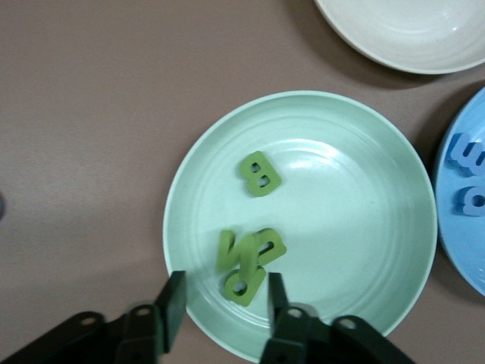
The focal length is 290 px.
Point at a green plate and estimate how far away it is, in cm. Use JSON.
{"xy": [351, 210], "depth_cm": 23.3}
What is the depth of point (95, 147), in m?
0.216
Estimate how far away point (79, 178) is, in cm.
21.5
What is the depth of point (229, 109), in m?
0.225
